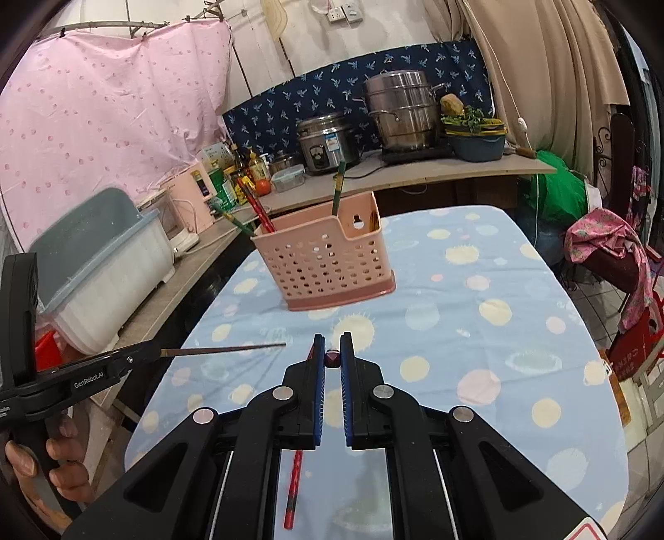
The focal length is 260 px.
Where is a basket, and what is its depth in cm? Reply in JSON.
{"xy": [323, 259], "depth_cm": 36.4}
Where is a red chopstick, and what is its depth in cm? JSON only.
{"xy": [291, 490], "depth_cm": 19.1}
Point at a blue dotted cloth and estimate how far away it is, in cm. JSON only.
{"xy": [478, 327], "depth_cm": 28.2}
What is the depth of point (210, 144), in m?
1.165
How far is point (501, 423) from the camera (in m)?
0.181
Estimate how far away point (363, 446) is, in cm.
6.5
